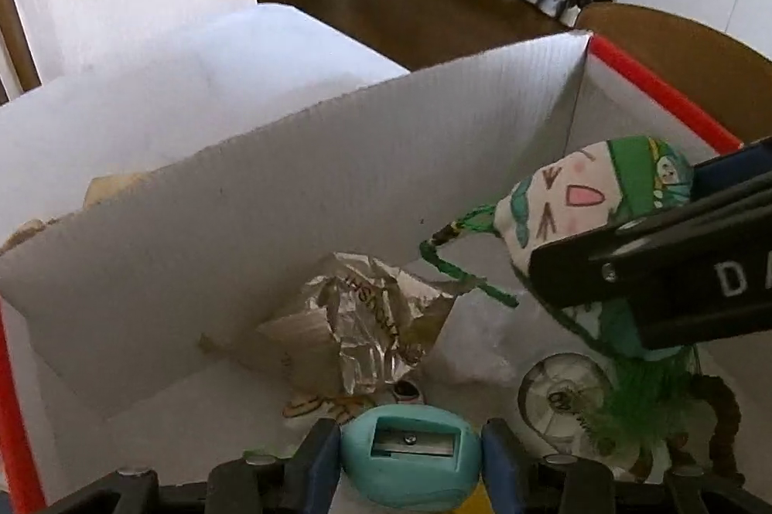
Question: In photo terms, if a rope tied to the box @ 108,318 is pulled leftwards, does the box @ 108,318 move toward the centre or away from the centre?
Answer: away from the centre

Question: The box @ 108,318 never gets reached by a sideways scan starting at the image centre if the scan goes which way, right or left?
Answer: right

